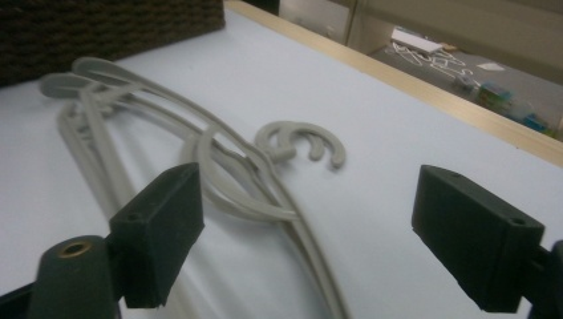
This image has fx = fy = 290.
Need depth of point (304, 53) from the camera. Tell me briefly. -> Around 41.9 centimetres.
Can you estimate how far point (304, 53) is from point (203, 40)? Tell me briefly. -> ~15.0 centimetres
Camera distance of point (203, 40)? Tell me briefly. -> Its depth is about 42.5 centimetres.
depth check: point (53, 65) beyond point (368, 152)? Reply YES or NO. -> YES
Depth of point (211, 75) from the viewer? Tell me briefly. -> About 35.6 centimetres.
